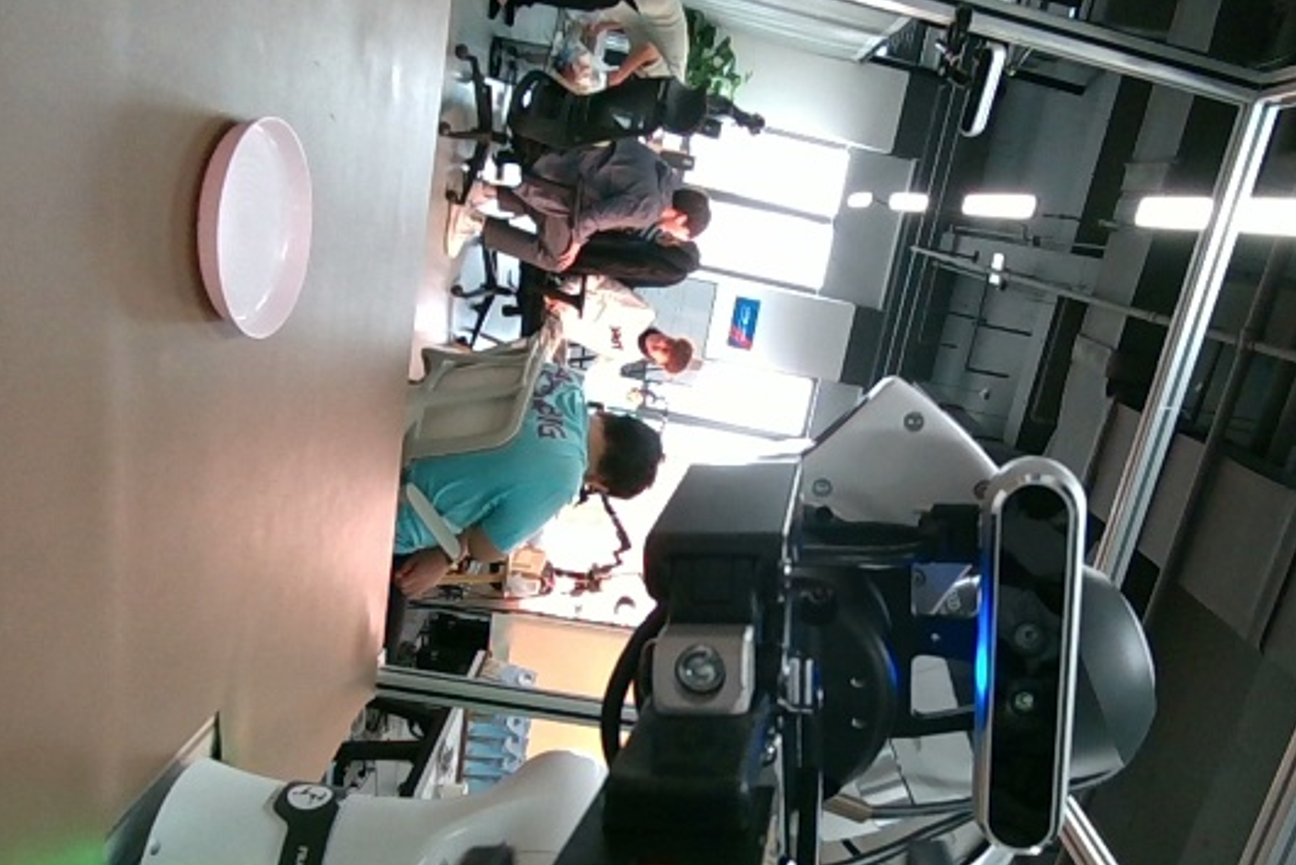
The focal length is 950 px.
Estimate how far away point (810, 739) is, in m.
0.22
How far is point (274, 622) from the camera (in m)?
1.00
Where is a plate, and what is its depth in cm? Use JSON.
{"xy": [254, 215], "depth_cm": 77.5}
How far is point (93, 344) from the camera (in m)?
0.60
